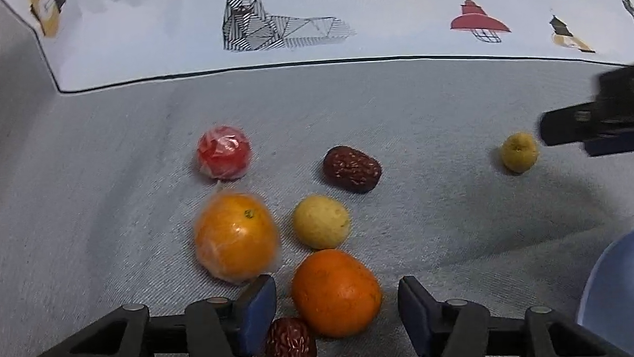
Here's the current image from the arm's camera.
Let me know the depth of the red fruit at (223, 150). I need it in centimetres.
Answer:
20.0 cm
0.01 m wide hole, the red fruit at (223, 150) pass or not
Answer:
no
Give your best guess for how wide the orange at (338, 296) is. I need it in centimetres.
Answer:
3.5 cm
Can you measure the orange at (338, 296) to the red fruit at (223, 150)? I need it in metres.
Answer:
0.108 m
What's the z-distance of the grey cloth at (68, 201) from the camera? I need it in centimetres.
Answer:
18.9 cm
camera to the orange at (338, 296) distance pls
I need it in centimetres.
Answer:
13.5 cm
